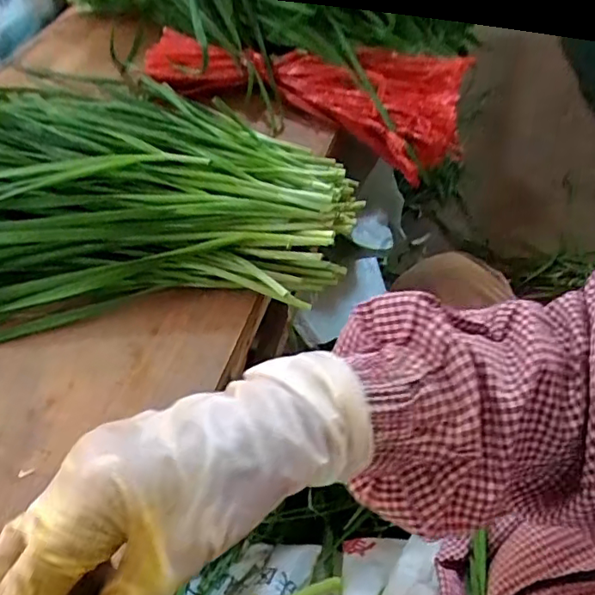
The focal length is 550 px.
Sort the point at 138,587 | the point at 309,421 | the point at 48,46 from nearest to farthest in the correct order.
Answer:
the point at 138,587
the point at 309,421
the point at 48,46

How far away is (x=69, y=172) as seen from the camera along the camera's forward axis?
0.438m

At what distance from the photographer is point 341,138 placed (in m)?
0.534

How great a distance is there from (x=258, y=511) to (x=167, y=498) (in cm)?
3.6

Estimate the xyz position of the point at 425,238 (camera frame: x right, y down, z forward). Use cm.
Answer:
(22.7, -10.5, 97.9)

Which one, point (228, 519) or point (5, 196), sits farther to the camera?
point (5, 196)

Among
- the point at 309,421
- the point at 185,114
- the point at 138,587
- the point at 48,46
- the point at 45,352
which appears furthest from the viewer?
the point at 48,46

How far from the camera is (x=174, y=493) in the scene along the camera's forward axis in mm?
185

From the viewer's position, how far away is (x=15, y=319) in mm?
432

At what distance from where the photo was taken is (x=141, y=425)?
20.2 cm

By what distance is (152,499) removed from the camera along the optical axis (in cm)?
18.1

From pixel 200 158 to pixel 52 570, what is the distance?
0.310 m

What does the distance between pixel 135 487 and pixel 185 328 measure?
0.811 feet

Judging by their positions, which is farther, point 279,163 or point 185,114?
point 185,114

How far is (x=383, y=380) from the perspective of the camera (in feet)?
0.771

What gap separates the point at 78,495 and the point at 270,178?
0.935 feet

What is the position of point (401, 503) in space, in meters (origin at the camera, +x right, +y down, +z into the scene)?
(0.050, 0.099, 0.266)

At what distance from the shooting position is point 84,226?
42.4 cm

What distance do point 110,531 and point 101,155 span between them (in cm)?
33.7

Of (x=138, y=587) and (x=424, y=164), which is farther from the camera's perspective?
(x=424, y=164)

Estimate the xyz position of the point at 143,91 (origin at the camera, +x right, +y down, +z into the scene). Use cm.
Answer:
(-16.2, -21.6, 57.7)

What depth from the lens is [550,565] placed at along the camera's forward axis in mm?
368

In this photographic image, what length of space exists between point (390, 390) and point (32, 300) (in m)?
0.318
